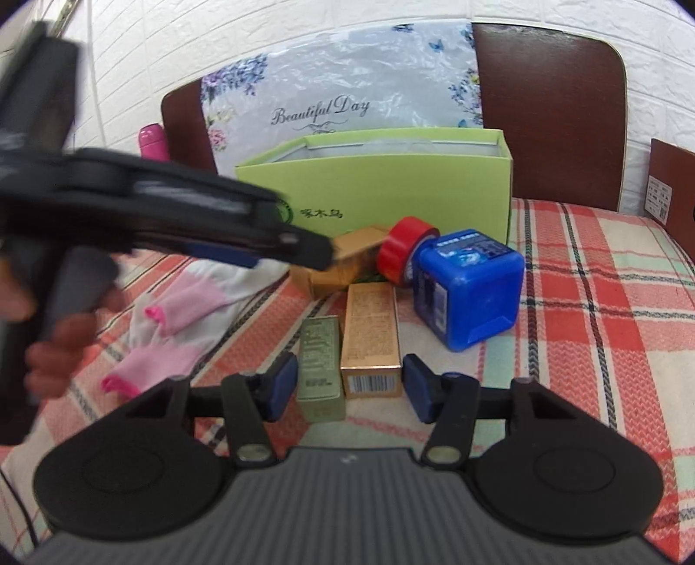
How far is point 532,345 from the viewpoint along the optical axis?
177 millimetres

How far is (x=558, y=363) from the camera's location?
160 mm

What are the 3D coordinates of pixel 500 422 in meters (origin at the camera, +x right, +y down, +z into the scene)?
(0.073, 0.068, 0.132)

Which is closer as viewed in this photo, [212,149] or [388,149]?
[388,149]

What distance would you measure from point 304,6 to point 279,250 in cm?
48.1

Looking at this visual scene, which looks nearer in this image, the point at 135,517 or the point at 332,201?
the point at 135,517

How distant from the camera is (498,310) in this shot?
0.18 m

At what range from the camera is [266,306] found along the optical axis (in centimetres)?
24.9

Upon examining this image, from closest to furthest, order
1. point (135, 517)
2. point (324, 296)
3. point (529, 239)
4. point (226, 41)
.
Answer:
point (135, 517) < point (324, 296) < point (529, 239) < point (226, 41)

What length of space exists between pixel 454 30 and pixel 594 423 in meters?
0.44

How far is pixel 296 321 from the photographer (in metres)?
0.23

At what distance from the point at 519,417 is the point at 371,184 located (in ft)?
0.80

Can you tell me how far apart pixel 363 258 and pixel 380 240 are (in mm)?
17

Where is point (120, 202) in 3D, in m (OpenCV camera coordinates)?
(-0.076, -0.026, 0.086)

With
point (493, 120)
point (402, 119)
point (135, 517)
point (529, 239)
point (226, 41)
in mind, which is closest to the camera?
point (135, 517)

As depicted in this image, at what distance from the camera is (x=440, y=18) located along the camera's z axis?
0.32m

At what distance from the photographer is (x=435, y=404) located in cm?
8.9

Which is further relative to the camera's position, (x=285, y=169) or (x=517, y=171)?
(x=517, y=171)

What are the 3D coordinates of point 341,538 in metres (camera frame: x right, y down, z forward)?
(-0.001, 0.037, 0.036)

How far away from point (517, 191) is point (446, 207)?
7.93 inches

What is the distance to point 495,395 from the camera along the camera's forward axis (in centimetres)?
8.6

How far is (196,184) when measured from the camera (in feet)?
0.34

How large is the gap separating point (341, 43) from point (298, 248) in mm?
395
